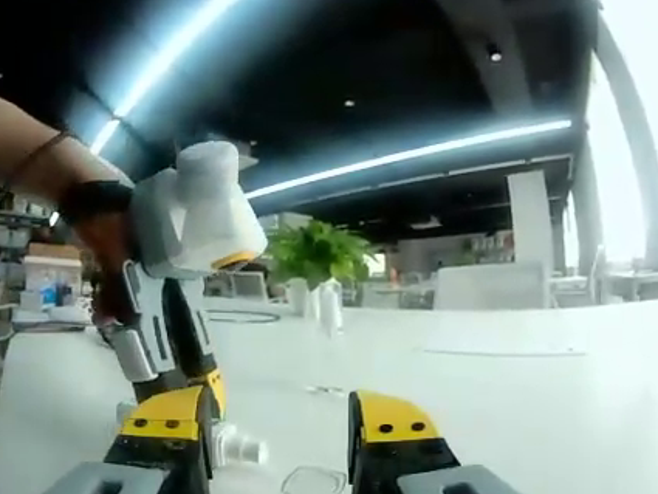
How far is pixel (477, 138) from pixel (253, 290)? Report lengths in inches. A rough figure will do. Write numbers in words.
One hundred twenty-five inches.
From this vantage point, how far off is pixel (530, 429)? Report lengths in inches. A rough figure will do. Write numbers in words.
Eight inches.
In the actual world, pixel (99, 265) is how far from pixel (126, 92)? Report lengths in inches. A rough figure will do. Write numbers in words.
One hundred thirty-four inches.
Depth-wise, pixel (126, 92) or pixel (403, 437): which comes first?
Pixel (403, 437).
